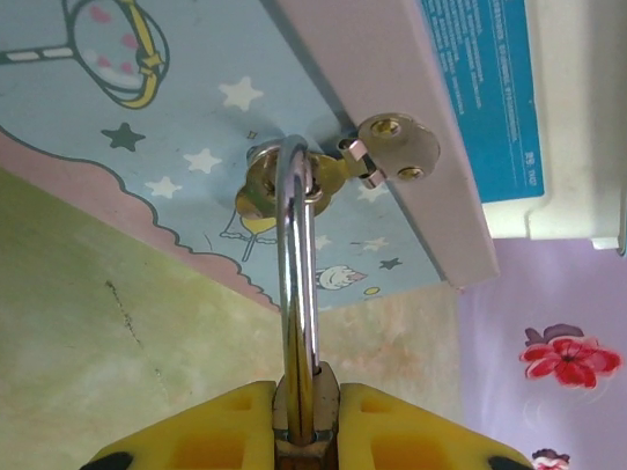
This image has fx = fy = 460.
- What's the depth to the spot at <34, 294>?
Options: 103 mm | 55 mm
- 103 mm
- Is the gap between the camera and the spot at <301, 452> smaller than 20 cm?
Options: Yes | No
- Yes
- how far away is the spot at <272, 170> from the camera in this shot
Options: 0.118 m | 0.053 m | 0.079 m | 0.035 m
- 0.079 m
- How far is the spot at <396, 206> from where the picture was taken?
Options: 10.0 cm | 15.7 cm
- 10.0 cm
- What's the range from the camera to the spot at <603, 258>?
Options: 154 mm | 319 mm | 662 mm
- 662 mm
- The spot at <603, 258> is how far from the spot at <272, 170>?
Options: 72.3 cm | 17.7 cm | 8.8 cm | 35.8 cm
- 72.3 cm
